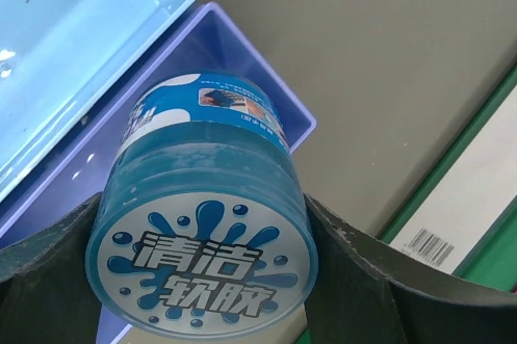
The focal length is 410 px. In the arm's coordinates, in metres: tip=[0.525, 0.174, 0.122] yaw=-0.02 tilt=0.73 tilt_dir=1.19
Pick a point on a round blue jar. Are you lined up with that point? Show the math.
Round blue jar: pixel (202, 254)
Where the gripper would land if it went straight down: (204, 203)
Gap right in the image ≈ -0.014 m
Gap up in the image ≈ 0.002 m
Image right, in the arm's axes = (cos(yaw), sin(yaw)) = (cos(-0.02), sin(-0.02)) = (1.000, -0.020)
Image up, in the arm's axes = (-sin(yaw), cos(yaw)) = (0.020, 1.000)
Move = gap right × image right + gap up × image up = -0.014 × (1.000, -0.020) + 0.002 × (0.020, 1.000) = (-0.014, 0.002) m
Target = tip + move = (0.525, 0.174) + (-0.014, 0.002) = (0.511, 0.176) m
Distance to move = √((-0.014)² + 0.002²) = 0.014 m
Lined up (within 0.02 m)? 0.014 < 0.02, so yes
